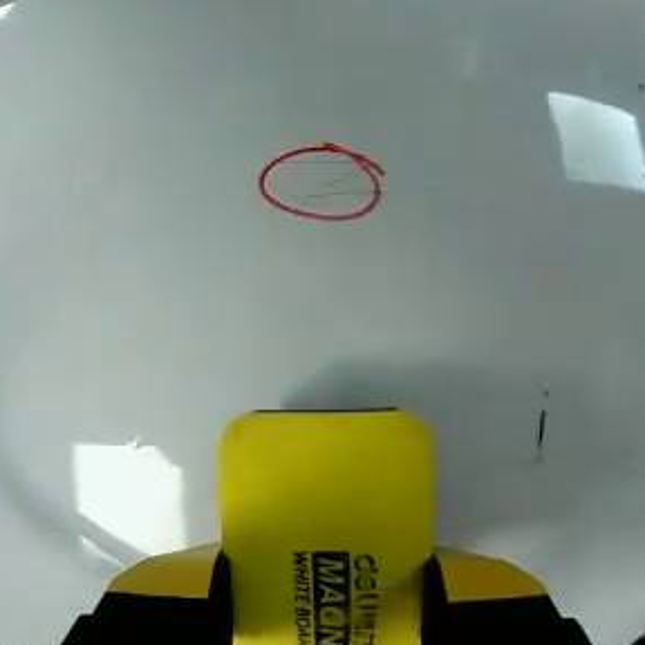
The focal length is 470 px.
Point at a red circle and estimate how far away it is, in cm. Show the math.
Pixel: (321, 182)
Edge pixels: (258, 182), (384, 182)
Apparent size = 384 − 258 = 126 px
Real size ≈ 4.2 cm
Depth = focal length × real size / apparent size = 470 × 4.2 / 126 = 15.7 cm
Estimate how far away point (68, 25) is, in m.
0.165
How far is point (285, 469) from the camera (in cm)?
9.8
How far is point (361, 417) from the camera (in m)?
0.100
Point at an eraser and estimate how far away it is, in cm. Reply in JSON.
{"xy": [321, 498], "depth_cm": 9.7}
